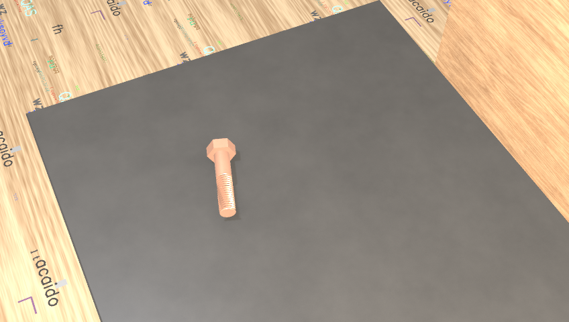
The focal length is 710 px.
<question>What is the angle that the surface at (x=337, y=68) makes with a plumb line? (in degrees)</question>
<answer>90</answer>
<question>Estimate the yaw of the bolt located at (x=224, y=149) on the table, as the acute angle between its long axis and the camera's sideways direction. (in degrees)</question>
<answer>82</answer>
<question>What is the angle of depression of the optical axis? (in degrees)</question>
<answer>53</answer>
